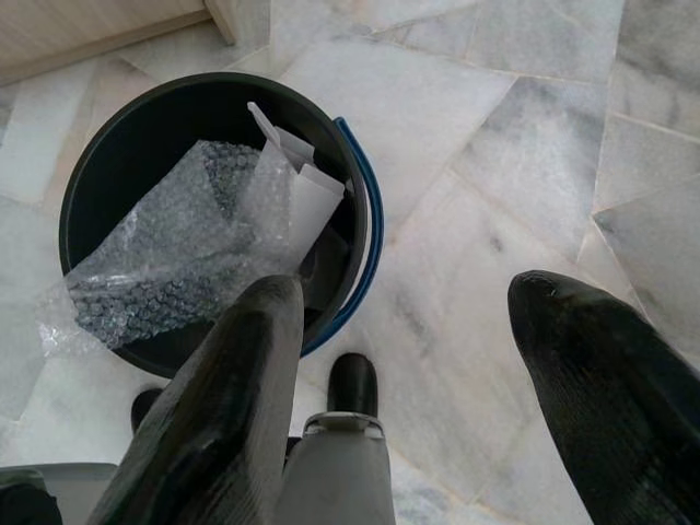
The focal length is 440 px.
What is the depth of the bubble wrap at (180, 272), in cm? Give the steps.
True span ≈ 22.8 cm
Edges: (108, 346), (288, 163)
Apparent span = √((288 − 108)² + (346 − 163)²) = 257 px
Depth = focal length × true span ÷ apparent span = 440 × 22.8 ÷ 257 = 39.0 cm
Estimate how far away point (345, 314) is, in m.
0.46
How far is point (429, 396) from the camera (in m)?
0.62
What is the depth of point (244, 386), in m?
0.06
